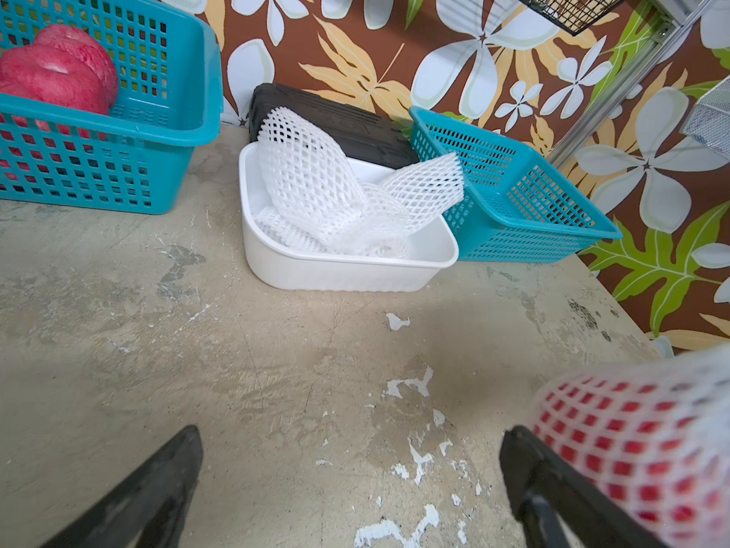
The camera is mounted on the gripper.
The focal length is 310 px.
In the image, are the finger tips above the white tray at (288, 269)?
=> No.
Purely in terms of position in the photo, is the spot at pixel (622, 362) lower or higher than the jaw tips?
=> In the photo, the spot at pixel (622, 362) appears higher than the jaw tips.
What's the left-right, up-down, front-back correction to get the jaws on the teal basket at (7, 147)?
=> The arm brings its fingertips to the teal basket at (7, 147) by translating the gripper 24 centimetres to the left, 6 centimetres up and 16 centimetres forward.
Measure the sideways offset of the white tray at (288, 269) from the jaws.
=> The lateral move that lines the hand up with the white tray at (288, 269) is 6 centimetres to the left.
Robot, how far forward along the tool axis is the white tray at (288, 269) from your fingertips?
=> The fingertips would draw even with the white tray at (288, 269) after a forward move of 18 centimetres.
